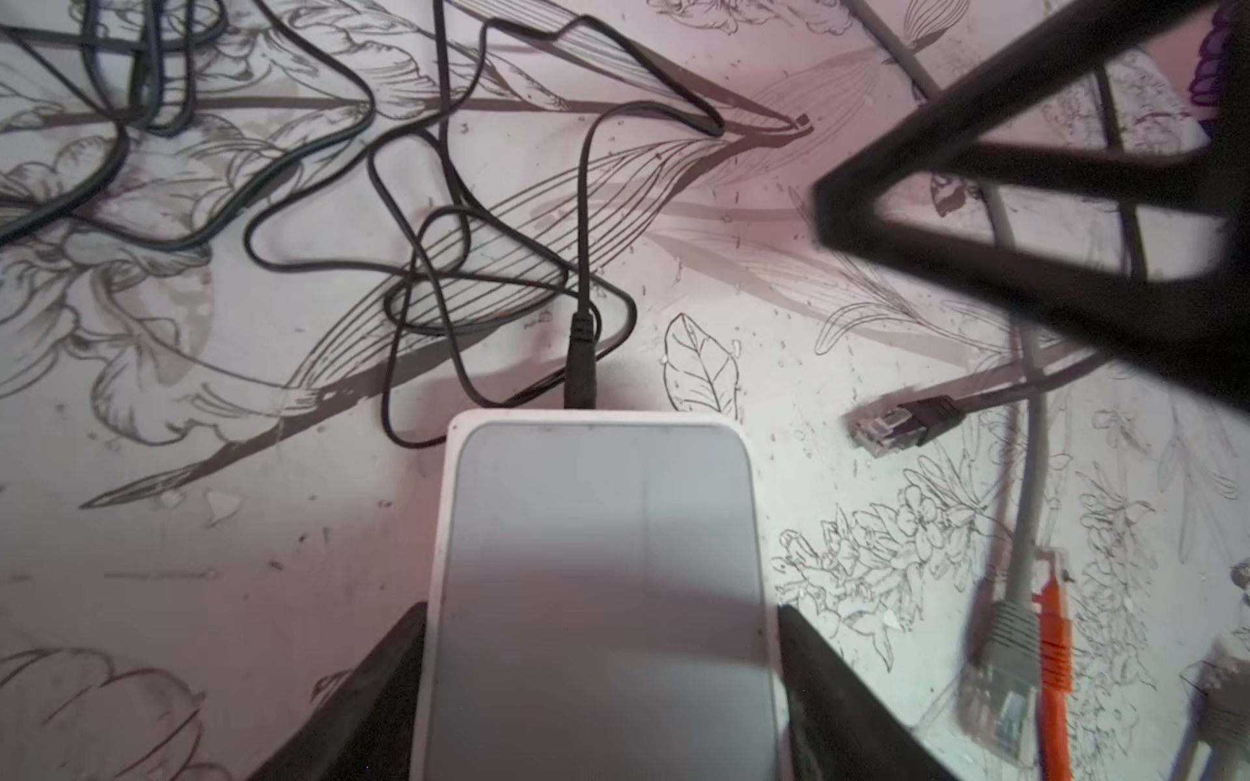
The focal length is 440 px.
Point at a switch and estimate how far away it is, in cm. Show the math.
Pixel: (599, 515)
Edges: (430, 595), (771, 595)
Size in the image = 771 - 430 = 341 px
Actual size ≈ 6.9 cm
Distance = focal length * actual size / size in the image = 440 * 6.9 / 341 = 8.9 cm
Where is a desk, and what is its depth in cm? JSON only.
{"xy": [202, 575], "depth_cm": 9.4}
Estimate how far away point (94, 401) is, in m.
0.097
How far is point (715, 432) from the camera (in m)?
0.100
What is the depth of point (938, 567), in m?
0.153
